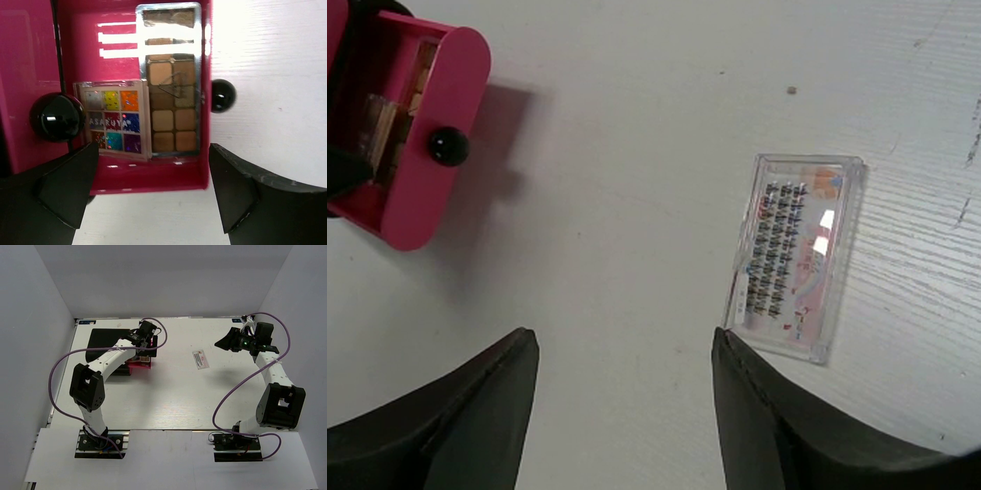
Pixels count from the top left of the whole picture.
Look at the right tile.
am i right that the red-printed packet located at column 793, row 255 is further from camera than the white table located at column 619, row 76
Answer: nope
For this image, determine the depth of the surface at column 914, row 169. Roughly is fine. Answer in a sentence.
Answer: I'd say 30cm.
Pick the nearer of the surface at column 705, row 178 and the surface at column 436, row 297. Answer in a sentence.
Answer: Pretty sure it's the surface at column 705, row 178.
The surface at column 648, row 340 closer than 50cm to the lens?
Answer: yep
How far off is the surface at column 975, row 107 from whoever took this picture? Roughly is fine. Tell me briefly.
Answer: Somewhere near 29cm.
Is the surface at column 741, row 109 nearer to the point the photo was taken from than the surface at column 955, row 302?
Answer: nope
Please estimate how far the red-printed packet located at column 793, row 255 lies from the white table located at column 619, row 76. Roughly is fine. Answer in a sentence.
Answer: That's roughly 21cm.
